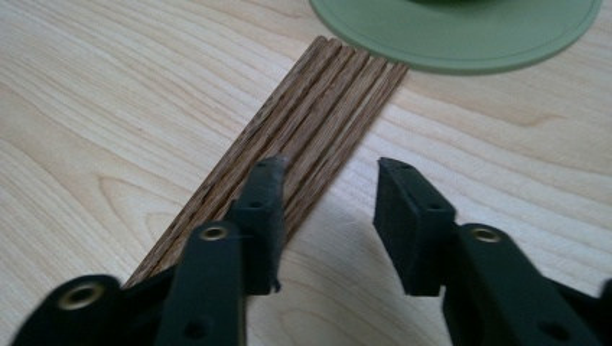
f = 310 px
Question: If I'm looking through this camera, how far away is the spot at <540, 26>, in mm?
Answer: about 155 millimetres

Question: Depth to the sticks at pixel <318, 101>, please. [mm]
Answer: about 142 millimetres

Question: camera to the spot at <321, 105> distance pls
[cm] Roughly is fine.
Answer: about 14 centimetres

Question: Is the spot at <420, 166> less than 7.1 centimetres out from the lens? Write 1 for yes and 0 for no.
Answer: 0

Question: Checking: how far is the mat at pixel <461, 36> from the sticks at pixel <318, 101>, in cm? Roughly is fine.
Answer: about 8 centimetres

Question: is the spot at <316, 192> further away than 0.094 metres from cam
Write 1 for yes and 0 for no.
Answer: 1

